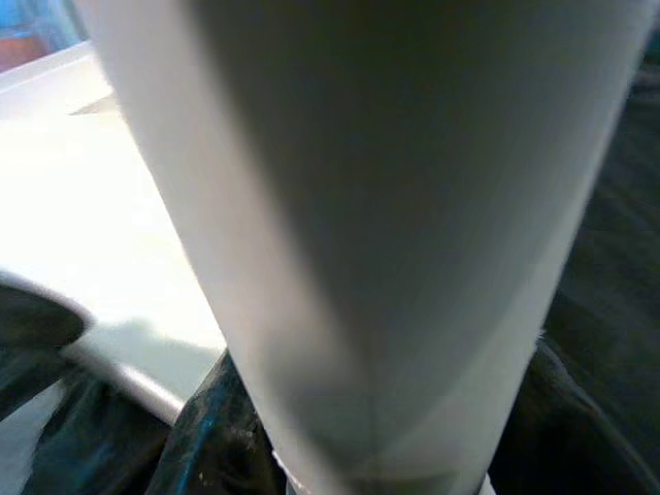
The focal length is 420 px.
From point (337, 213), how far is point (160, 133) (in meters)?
0.02

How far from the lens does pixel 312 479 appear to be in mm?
65

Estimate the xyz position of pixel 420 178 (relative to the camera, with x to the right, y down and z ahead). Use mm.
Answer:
(9, -6, 42)

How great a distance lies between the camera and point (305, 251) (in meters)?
0.05

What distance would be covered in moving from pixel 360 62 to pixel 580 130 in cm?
2.7

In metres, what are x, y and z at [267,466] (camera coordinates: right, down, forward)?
(-0.009, 0.033, 0.062)

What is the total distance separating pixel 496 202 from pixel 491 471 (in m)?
0.05

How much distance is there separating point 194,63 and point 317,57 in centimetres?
1.3

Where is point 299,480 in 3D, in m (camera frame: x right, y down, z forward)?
(-0.005, 0.038, 0.067)

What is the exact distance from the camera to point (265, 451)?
6.3 centimetres

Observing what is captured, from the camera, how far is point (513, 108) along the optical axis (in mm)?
41

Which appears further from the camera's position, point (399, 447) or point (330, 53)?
point (399, 447)

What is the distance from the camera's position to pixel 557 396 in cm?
6.1

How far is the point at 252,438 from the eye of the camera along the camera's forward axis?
0.06 meters

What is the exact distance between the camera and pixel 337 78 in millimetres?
38

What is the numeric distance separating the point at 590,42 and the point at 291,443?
0.06m

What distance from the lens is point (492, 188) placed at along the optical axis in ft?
0.14

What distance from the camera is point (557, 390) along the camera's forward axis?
61 millimetres
